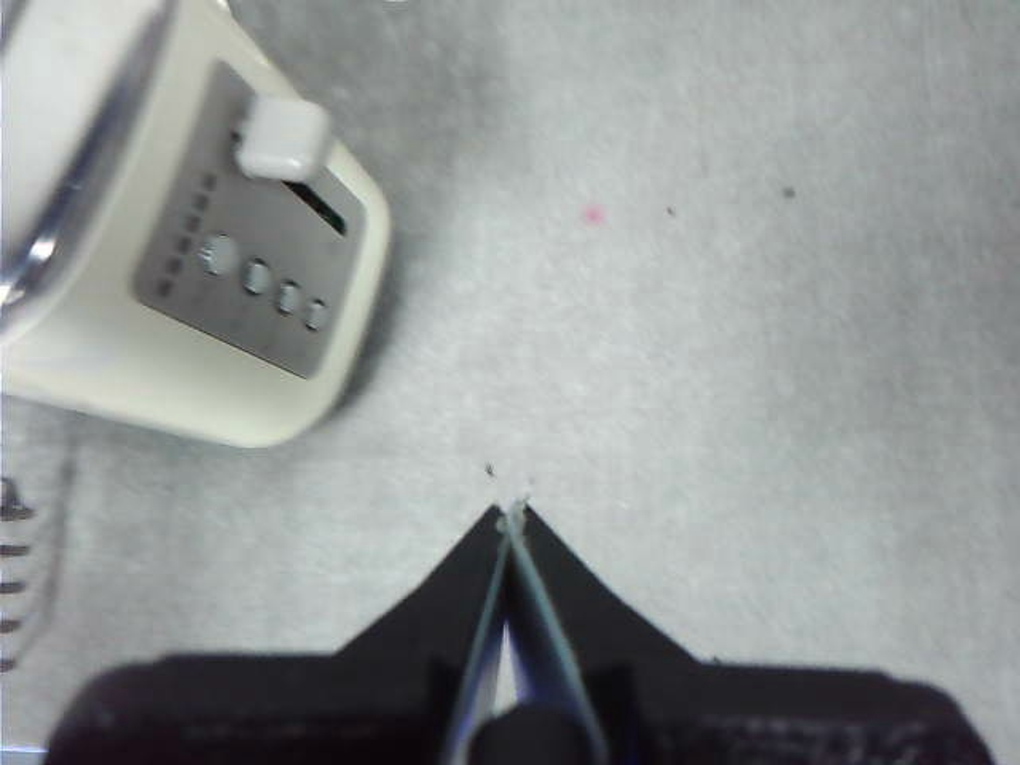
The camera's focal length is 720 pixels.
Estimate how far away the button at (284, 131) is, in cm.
22.9
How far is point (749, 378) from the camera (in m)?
0.310
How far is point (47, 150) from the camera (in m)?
0.198
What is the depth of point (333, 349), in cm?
31.8
